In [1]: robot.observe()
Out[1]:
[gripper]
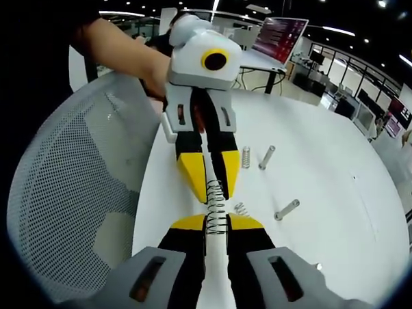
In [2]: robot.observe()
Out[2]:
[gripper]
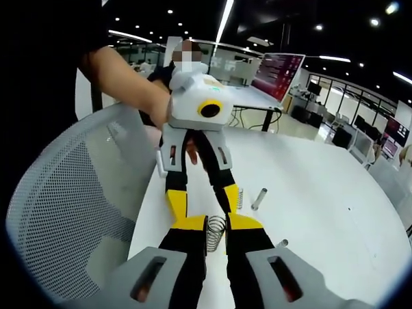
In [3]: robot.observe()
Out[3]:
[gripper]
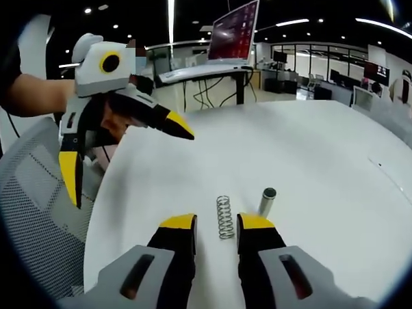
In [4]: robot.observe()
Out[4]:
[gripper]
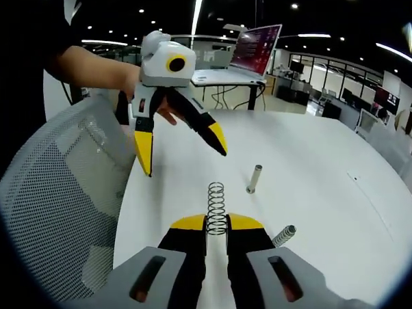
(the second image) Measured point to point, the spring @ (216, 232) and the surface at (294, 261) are three inches apart.
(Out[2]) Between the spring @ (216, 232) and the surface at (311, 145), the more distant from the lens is the surface at (311, 145).
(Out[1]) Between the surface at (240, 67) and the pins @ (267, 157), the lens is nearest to the pins @ (267, 157).
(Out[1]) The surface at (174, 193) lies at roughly nine inches from the camera.
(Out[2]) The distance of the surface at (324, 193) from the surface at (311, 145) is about sixteen inches.
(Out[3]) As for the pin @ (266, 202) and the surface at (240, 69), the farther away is the surface at (240, 69).
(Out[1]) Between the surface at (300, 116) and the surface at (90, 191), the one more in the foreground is the surface at (90, 191).
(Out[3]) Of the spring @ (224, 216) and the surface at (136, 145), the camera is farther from the surface at (136, 145).
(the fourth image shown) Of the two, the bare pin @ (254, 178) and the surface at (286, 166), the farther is the surface at (286, 166).
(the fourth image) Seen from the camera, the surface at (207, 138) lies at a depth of eight inches.
